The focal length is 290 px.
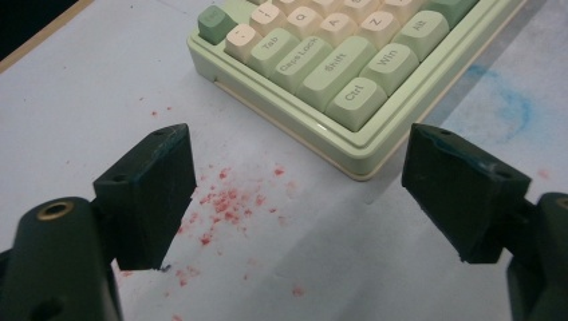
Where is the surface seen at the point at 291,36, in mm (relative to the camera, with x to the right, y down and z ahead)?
(4, -65, 151)

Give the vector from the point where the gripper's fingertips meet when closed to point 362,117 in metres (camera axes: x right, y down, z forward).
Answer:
(0.028, -0.014, 0.016)

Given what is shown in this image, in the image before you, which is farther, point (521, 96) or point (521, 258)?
point (521, 96)

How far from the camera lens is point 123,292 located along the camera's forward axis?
14.3 cm

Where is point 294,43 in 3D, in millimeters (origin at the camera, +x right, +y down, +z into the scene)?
(5, -62, 152)

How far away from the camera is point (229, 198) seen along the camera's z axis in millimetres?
153

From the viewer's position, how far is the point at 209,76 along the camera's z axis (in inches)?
7.76

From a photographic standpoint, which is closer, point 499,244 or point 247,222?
point 499,244

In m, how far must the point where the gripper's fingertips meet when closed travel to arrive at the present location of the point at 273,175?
0.047

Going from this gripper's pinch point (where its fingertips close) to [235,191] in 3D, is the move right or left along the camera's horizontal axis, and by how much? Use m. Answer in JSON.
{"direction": "left", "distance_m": 0.031}

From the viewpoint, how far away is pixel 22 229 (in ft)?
0.207

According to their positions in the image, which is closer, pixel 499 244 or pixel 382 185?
pixel 499 244

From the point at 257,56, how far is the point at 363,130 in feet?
0.223

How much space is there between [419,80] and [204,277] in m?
0.132

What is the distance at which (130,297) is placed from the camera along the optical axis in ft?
0.463

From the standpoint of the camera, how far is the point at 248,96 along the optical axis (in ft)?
0.555

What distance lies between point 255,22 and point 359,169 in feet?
0.328

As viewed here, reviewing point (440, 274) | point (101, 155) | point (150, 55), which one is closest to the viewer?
point (440, 274)

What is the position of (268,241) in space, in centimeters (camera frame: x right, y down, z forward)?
(-0.7, 3.7, 13.5)

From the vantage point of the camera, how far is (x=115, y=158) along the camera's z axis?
19.3 centimetres

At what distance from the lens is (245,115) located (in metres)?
0.178

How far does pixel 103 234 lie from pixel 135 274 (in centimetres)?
9.5

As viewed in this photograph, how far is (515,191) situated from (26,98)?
363 mm

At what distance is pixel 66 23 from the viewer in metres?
0.354

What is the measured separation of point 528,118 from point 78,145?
0.893 ft

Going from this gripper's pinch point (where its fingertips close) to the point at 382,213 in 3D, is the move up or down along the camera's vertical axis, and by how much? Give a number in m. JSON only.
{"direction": "down", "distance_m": 0.027}

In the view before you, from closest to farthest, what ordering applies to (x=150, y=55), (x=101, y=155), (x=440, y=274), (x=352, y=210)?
(x=440, y=274) → (x=352, y=210) → (x=101, y=155) → (x=150, y=55)
